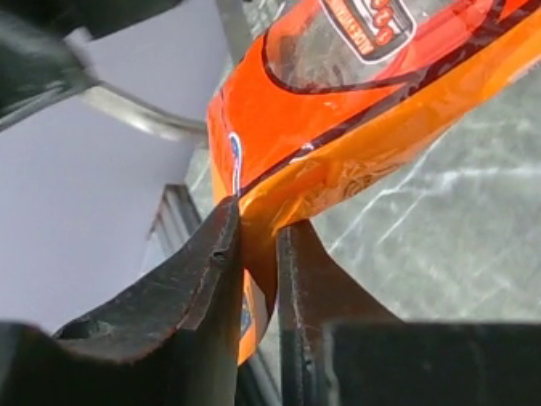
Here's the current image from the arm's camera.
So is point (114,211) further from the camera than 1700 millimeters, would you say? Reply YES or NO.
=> NO
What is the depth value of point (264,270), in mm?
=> approximately 132 millimeters
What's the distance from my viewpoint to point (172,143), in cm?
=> approximately 82.0 centimeters
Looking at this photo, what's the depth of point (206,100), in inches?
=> approximately 31.2 inches
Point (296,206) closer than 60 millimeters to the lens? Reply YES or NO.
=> NO
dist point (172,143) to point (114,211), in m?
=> approximately 0.125 meters
